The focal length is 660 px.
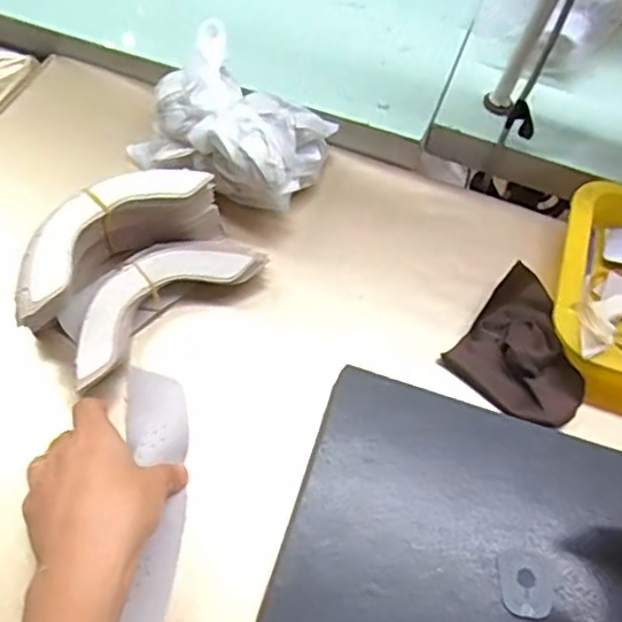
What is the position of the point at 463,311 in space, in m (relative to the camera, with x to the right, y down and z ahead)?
(0.121, 0.000, 0.529)

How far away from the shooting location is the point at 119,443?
0.38 meters

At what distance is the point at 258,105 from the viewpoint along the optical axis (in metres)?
0.55

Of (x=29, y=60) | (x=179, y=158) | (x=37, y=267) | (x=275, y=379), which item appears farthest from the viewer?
(x=29, y=60)

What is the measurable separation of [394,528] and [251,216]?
29.0 cm

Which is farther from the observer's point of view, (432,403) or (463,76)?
(463,76)

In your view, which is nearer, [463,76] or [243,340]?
[243,340]

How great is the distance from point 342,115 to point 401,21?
0.569 ft

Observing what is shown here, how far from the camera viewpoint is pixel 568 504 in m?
0.43

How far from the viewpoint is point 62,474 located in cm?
35.8

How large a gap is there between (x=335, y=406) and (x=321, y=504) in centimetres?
7.2

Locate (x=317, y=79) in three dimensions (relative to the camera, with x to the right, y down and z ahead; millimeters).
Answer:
(6, -226, 648)

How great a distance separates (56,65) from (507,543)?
0.58 meters

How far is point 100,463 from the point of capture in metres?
0.35

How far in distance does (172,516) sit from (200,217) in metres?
0.23

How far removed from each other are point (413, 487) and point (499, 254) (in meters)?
0.23

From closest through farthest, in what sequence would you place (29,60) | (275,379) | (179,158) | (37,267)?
(37,267) < (275,379) < (179,158) < (29,60)

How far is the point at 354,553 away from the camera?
0.40 meters

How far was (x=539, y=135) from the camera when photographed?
644 mm

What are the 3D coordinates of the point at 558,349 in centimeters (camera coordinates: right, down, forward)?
(18.6, 2.9, 50.0)

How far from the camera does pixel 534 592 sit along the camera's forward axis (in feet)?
1.30

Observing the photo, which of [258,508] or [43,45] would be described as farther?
[43,45]

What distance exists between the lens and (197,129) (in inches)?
20.62
